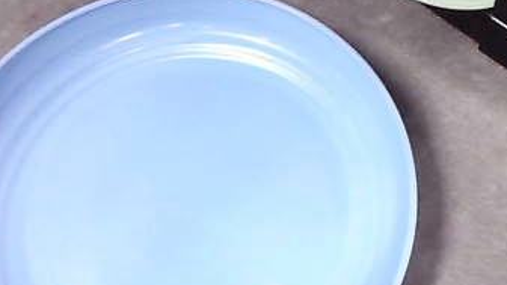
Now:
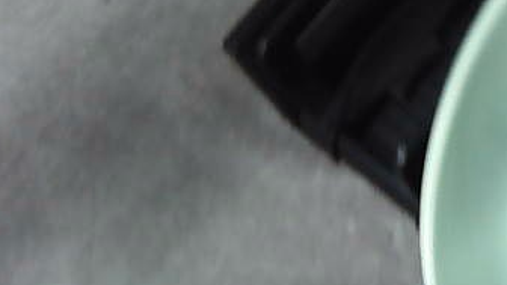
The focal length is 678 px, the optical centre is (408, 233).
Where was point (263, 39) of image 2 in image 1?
out of view
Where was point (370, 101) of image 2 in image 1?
out of view
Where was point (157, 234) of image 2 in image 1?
out of view
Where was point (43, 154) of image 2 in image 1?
out of view
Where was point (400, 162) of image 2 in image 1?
out of view
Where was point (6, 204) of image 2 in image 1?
out of view
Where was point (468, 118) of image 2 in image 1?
out of view
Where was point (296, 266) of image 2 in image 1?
out of view
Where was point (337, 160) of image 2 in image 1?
out of view
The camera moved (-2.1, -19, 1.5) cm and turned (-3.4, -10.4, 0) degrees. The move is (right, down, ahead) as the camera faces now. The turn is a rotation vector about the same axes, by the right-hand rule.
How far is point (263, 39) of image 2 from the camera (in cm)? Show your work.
Match in image 1: out of view, so can't triangulate
Depth by eye ≈ 28.0 cm
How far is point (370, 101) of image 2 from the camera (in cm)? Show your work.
Match in image 1: out of view, so can't triangulate
Depth by eye ≈ 32.5 cm
